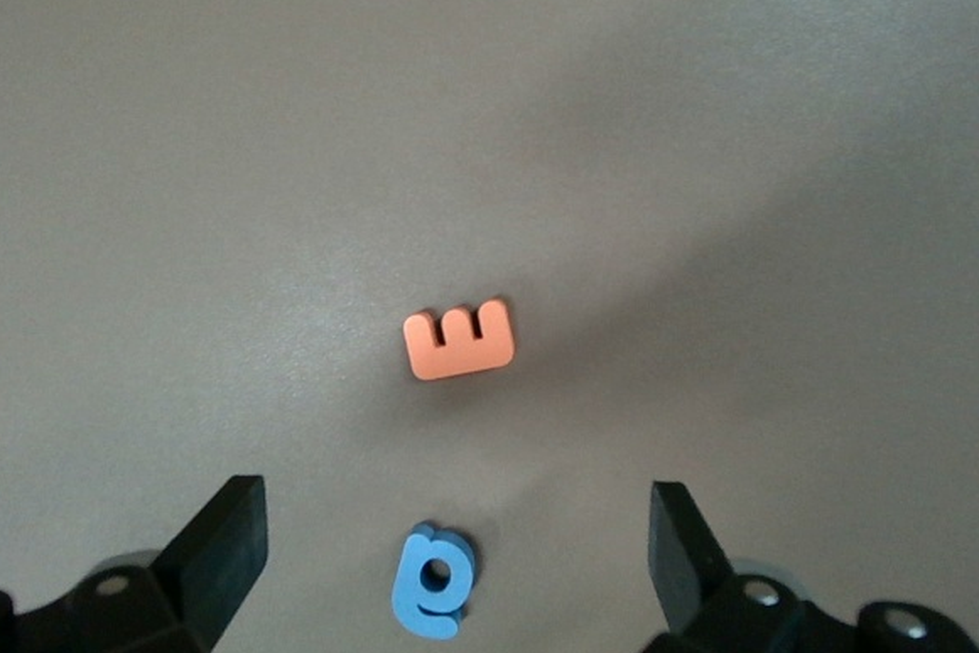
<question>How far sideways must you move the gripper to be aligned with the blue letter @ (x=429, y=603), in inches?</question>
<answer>0.5 inches left</answer>
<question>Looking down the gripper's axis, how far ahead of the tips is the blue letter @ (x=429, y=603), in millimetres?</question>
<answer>about 38 millimetres</answer>
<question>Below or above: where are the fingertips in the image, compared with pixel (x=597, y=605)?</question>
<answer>above</answer>
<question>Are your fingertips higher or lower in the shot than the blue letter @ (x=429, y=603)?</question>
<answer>higher</answer>
